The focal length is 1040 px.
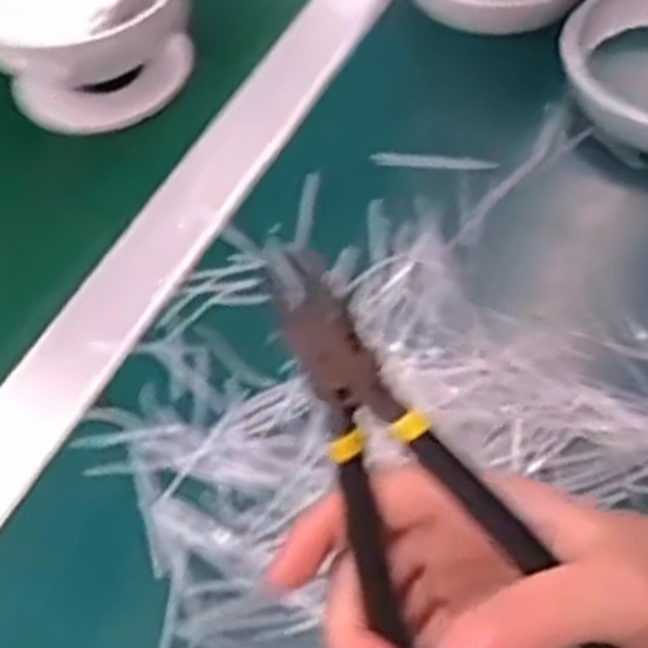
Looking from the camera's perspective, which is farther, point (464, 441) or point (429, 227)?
point (429, 227)

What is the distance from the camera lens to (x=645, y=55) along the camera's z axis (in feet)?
1.858

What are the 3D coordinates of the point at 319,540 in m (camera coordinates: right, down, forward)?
(-0.001, 0.060, 0.296)

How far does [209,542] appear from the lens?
0.410m

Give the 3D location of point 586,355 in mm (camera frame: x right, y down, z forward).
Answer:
(113, 13, 445)

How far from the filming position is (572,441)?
422 millimetres

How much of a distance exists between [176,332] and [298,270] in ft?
0.206

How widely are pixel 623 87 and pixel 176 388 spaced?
306 mm

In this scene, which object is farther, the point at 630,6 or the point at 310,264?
the point at 630,6

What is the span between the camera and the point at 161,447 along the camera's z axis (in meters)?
0.433

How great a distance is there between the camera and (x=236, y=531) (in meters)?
0.412

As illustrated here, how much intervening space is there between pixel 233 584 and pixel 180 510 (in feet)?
0.126

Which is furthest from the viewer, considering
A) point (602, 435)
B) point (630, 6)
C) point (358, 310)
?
point (630, 6)

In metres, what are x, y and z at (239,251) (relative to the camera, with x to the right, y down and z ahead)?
(-0.040, -0.035, 0.495)

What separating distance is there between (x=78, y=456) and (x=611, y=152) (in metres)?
0.294

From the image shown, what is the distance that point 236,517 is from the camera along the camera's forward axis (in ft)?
1.365

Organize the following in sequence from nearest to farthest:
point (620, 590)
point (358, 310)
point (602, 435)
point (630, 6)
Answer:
1. point (620, 590)
2. point (602, 435)
3. point (358, 310)
4. point (630, 6)

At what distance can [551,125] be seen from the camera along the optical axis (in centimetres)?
52.9

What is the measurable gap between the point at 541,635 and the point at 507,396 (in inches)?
7.38

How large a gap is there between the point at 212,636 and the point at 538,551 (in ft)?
0.530

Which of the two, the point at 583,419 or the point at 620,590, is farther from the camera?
the point at 583,419

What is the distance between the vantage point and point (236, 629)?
39.1cm

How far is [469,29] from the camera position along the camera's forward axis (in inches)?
22.53
